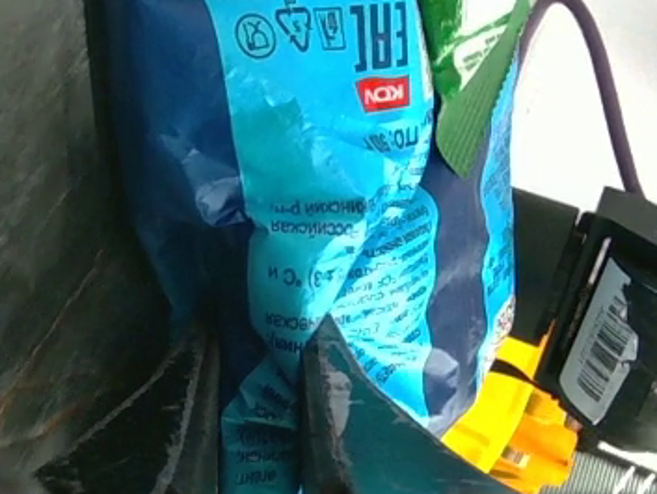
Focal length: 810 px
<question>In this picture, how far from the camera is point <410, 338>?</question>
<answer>About 15.9 cm from the camera.</answer>
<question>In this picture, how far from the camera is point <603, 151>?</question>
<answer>About 65.6 cm from the camera.</answer>
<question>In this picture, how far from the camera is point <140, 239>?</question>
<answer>About 13.0 cm from the camera.</answer>
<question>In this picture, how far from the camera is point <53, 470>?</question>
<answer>About 8.0 cm from the camera.</answer>
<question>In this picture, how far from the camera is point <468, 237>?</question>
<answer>About 17.1 cm from the camera.</answer>
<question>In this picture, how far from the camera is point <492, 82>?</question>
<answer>About 15.5 cm from the camera.</answer>
